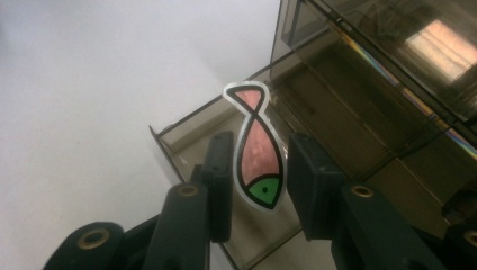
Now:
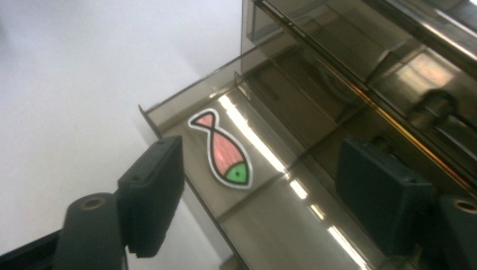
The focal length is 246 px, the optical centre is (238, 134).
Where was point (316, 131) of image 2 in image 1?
[361, 153]
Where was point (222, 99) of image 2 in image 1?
hidden
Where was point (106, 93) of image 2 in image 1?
[112, 102]
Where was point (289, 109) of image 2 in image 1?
[328, 125]
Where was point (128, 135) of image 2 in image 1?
[138, 153]
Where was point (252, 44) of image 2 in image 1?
[288, 47]
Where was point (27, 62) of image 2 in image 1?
[24, 63]
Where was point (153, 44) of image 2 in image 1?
[166, 41]
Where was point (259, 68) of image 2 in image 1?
[291, 73]
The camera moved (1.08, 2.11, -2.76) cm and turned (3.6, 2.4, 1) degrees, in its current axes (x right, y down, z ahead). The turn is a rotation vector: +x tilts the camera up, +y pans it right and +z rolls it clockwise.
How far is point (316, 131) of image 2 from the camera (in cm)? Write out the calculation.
Match in image 1: (361, 153)
Lens distortion: small
Without the rotation = (361, 153) rotated by (-3.6, -2.4, -1) degrees = (350, 166)
Disparity in y = 166 - 131 = 35 px
Pixels from centre = 166 - 134 = 32 px
Depth = (focal length * move down - pixels from centre * move ahead) / disparity = (246 * 2.11 - 32 * (-2.76)) / 35 = (519.06 - (-88.32)) / 35 = 607.38 / 35 = 17.4 cm
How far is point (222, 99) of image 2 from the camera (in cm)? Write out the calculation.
Match in image 1: hidden, so can't triangulate
Depth by eye ≈ 18.2 cm
